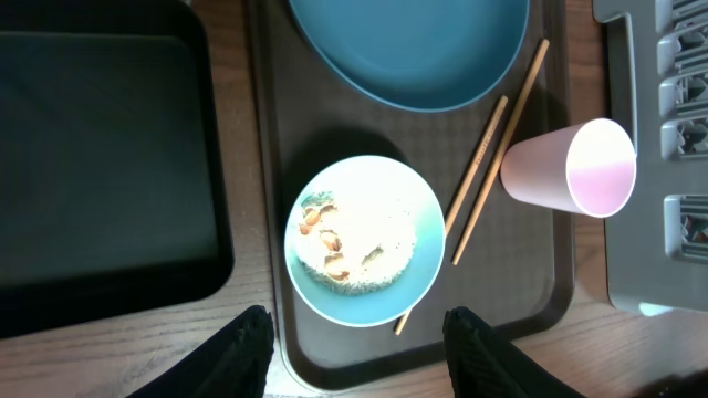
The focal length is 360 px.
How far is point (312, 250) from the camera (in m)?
0.272
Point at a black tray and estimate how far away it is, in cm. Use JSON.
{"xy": [325, 125], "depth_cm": 28.5}
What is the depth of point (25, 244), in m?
0.221
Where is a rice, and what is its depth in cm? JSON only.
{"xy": [355, 241], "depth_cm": 28.2}
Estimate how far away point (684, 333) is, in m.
0.456
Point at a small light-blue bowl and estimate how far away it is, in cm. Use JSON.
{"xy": [365, 175], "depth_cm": 26.7}
